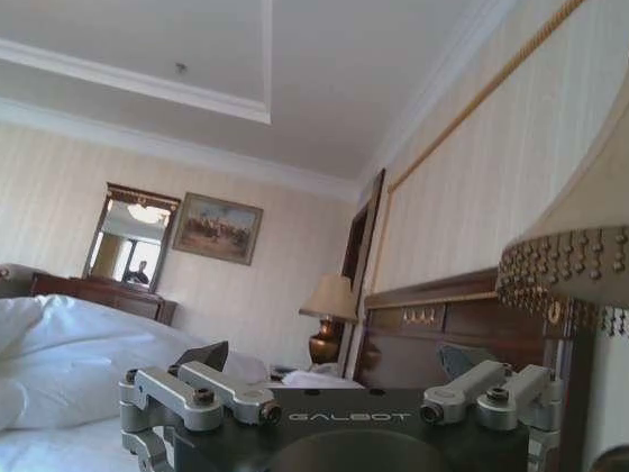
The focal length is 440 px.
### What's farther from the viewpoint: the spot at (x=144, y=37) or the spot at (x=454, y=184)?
The spot at (x=144, y=37).

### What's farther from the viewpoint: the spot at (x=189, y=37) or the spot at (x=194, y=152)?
The spot at (x=194, y=152).

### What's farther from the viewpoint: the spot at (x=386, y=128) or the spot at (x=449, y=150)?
The spot at (x=386, y=128).

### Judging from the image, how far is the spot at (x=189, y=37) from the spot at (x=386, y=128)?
Roughly 5.0 feet.

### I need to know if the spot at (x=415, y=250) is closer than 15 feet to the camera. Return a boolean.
True

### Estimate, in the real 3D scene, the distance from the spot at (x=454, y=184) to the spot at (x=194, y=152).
Roughly 10.8 feet.

